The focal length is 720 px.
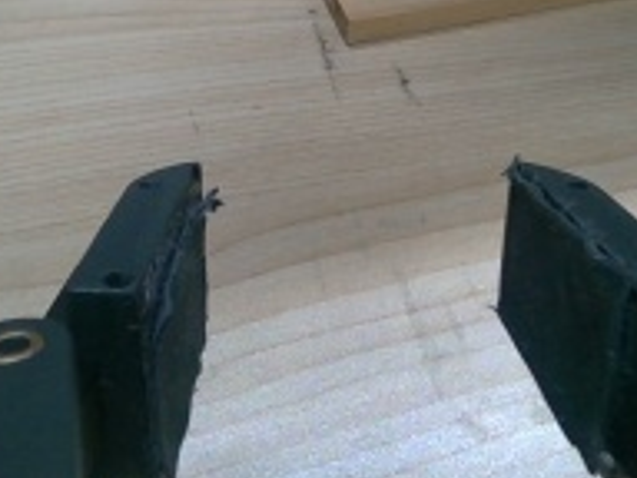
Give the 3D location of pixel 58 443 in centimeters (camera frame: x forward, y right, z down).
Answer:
(5.8, -2.1, 1.6)

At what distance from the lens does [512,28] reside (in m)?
0.232

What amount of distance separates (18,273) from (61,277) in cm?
1.1

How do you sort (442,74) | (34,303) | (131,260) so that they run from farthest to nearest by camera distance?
(442,74), (34,303), (131,260)

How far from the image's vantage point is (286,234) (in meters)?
0.184

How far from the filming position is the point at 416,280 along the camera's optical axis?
0.585 ft

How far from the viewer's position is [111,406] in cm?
7.6

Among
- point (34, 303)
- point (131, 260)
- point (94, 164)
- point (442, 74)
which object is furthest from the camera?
point (442, 74)

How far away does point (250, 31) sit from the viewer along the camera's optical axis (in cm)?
22.6

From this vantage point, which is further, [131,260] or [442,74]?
[442,74]

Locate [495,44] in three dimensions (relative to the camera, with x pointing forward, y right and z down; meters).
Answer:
(0.227, 0.056, -0.062)

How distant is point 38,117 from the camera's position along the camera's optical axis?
0.202m

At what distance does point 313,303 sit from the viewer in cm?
17.3

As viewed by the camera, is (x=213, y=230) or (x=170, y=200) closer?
(x=170, y=200)

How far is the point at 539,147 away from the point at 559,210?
0.120 metres

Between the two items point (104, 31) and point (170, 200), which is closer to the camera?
point (170, 200)

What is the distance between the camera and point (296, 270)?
0.178 metres

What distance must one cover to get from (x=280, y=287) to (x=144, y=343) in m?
0.101

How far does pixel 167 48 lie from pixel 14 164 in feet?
0.197

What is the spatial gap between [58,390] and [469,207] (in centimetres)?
14.4

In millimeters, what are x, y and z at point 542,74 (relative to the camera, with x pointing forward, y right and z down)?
(220, 68, -51)

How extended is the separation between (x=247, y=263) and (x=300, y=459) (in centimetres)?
4.9

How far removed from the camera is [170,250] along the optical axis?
0.085 m
